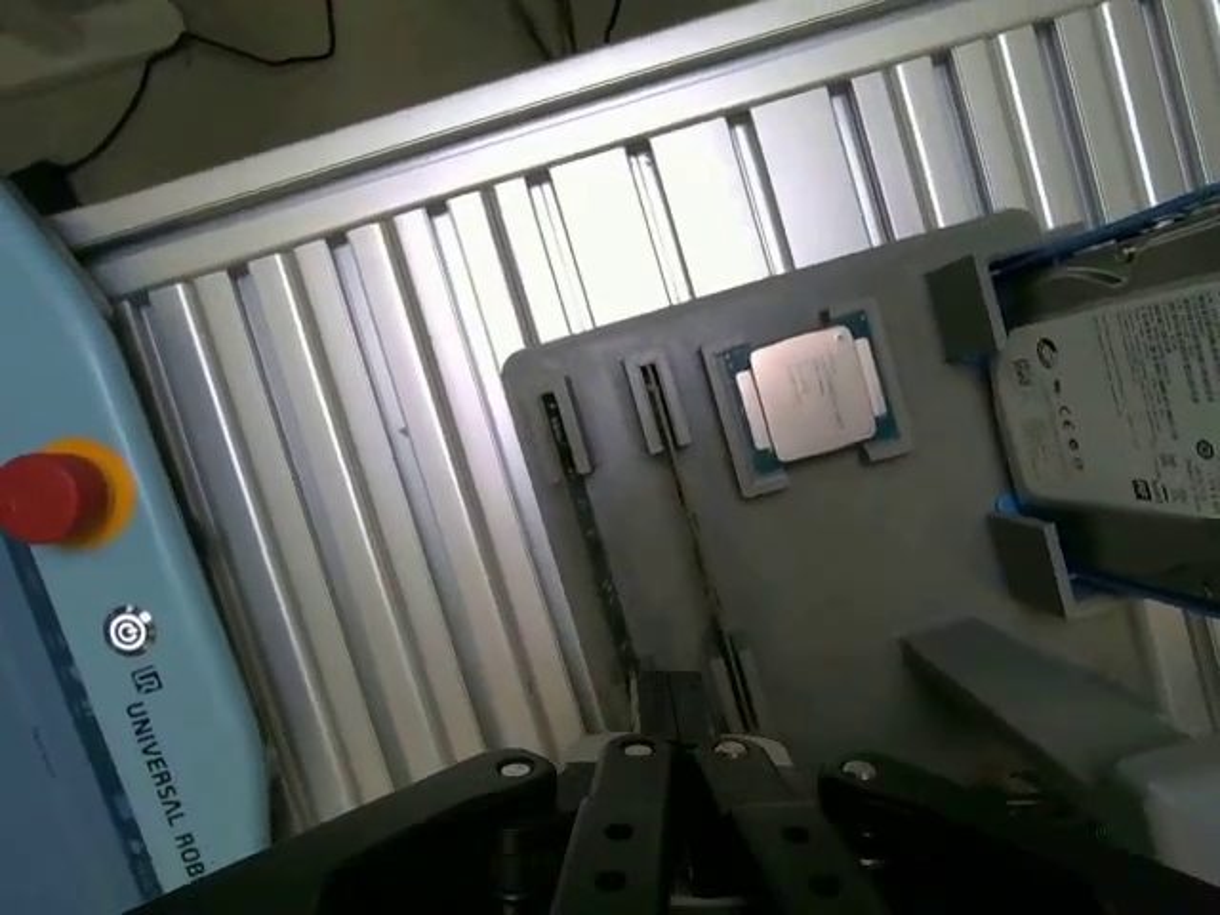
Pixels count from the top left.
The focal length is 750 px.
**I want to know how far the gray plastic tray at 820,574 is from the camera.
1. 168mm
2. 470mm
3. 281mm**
3.

